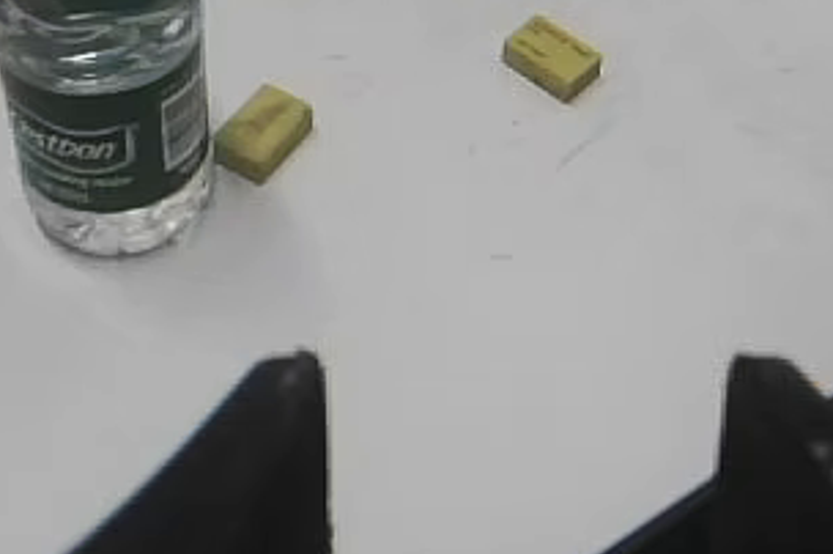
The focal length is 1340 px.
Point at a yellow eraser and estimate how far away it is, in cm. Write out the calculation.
Location: (541, 50)
Edge pixels: (514, 33), (590, 82)
Size in the image = sqrt((590 - 514)^2 + (82 - 33)^2) = 90 px
True size: about 3.4 cm
Depth = focal length * true size / size in the image = 1340 * 3.4 / 90 = 50.6 cm
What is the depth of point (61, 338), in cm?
40.4
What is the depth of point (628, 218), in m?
0.460
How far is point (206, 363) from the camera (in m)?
0.404
